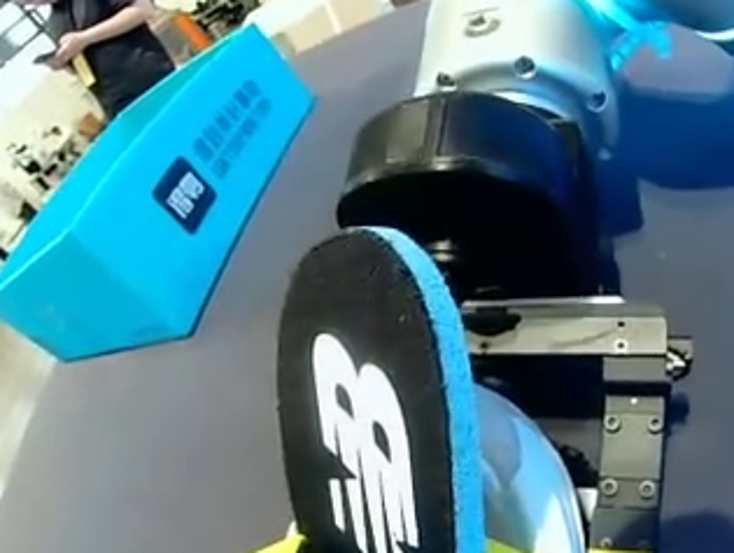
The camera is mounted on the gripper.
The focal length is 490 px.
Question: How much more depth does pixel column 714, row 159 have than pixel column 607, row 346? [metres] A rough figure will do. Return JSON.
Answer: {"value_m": 0.10}

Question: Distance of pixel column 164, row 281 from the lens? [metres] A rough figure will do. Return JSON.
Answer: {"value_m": 0.39}

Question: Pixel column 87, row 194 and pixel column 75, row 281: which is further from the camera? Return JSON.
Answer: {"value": "pixel column 87, row 194"}

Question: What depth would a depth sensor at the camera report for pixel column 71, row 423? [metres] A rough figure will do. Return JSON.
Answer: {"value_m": 0.43}

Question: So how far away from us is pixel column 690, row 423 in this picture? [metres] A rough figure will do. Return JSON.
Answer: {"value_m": 0.16}

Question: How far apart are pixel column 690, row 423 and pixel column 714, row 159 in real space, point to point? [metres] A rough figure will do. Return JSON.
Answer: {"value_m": 0.17}

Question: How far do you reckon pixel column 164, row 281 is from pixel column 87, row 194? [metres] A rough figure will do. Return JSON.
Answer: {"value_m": 0.34}

